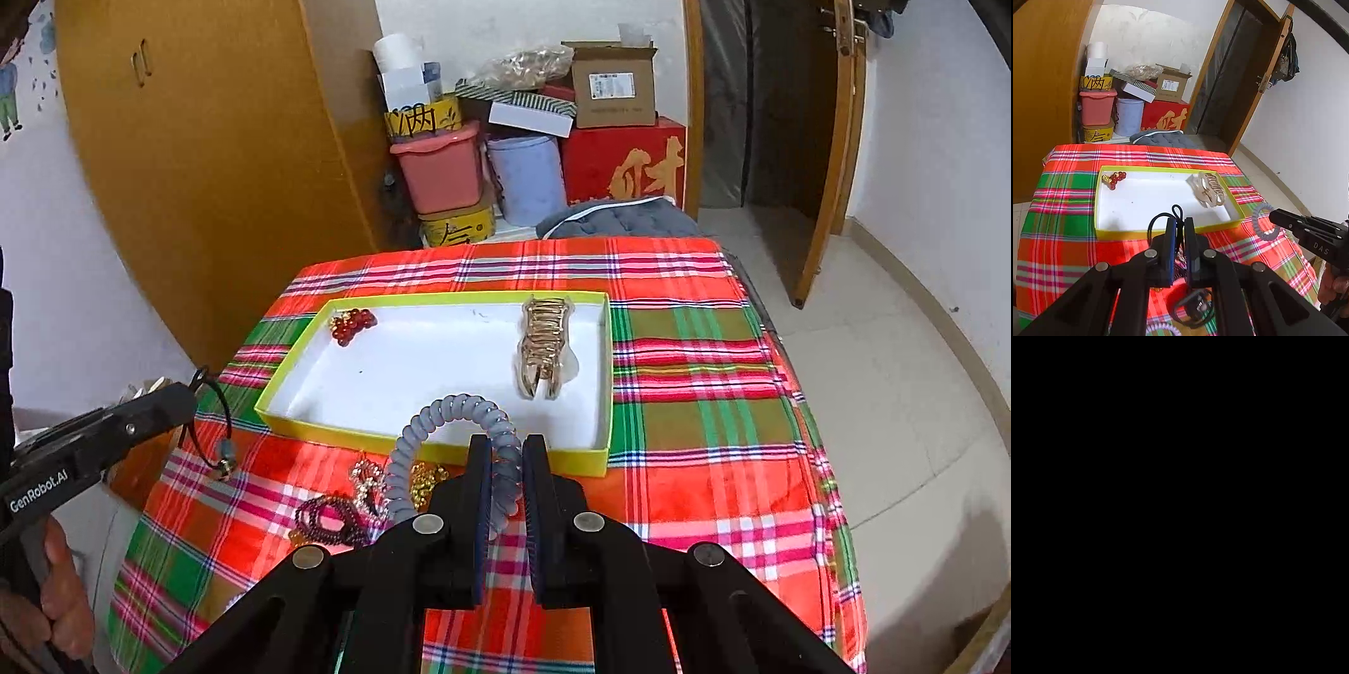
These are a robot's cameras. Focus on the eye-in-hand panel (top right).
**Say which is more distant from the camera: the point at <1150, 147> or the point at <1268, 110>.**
The point at <1268, 110>.

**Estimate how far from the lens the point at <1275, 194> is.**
1.52 metres.

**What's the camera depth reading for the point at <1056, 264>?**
0.14 metres.

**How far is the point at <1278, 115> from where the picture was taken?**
1.59 metres.

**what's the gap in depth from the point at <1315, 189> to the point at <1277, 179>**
0.42 metres.

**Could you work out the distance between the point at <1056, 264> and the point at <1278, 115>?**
2.12 metres.

